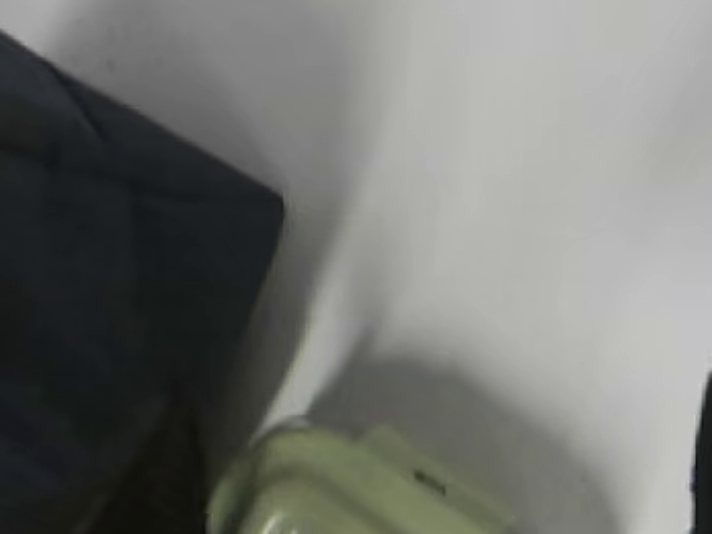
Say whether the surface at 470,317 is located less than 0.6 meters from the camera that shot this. yes
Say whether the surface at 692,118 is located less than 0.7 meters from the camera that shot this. yes
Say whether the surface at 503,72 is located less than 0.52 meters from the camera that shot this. yes
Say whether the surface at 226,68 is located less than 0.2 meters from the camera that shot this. no
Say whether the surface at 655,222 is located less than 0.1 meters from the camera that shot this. no
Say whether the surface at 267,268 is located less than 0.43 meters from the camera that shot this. yes
